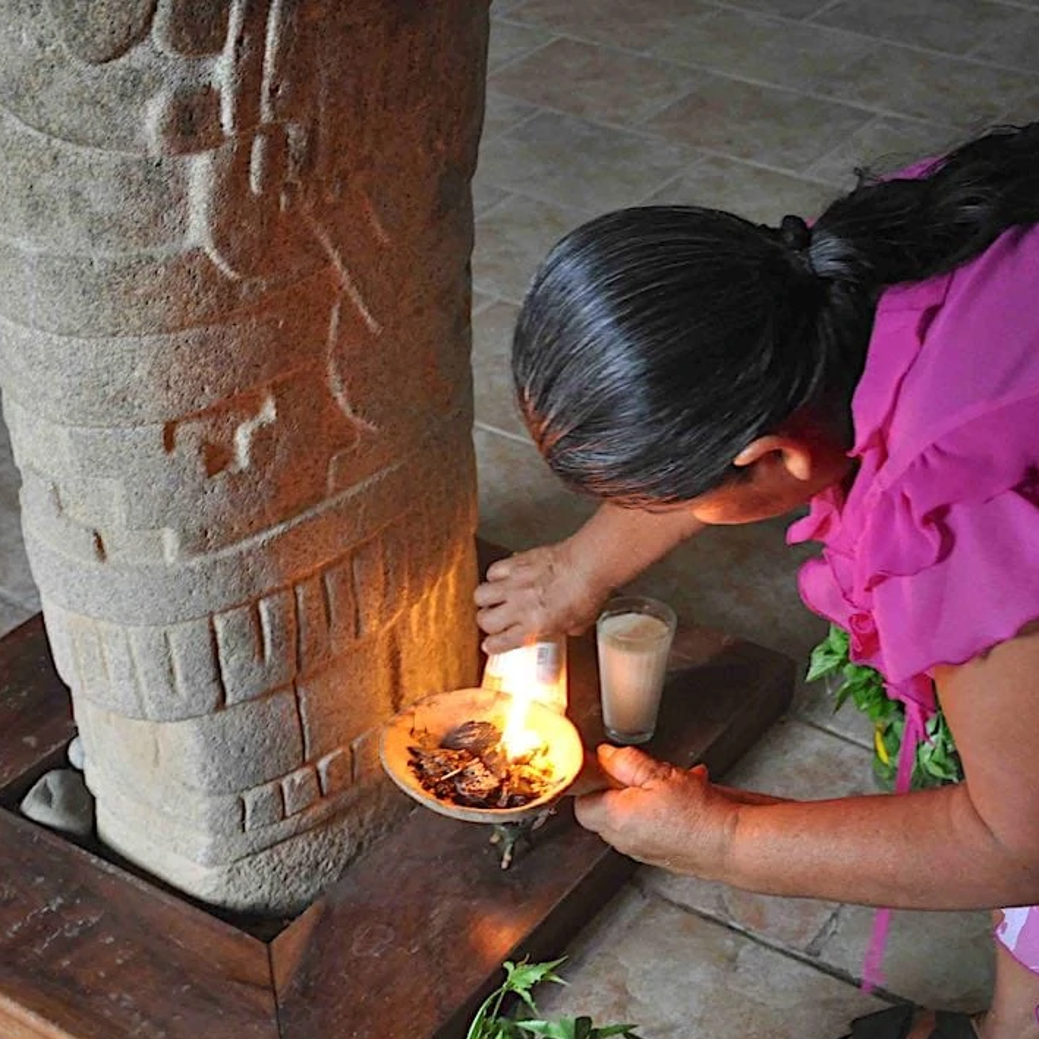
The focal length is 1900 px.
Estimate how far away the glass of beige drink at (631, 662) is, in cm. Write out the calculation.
Endpoints: (636, 597), (636, 745)
Real size: about 18.1 cm
Size in pixels = 745 - 597 = 148 px
Distance = focal length * real size / size in pixels = 1900 * 18.1 / 148 = 232.4 cm
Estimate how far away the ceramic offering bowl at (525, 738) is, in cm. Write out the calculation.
Endpoints: (384, 730), (576, 780)
Real size: about 21.9 cm
Size in pixels = sqrt((576 - 384)^2 + (780 - 730)^2) = 198 px
Distance = focal length * real size / size in pixels = 1900 * 21.9 / 198 = 210.2 cm
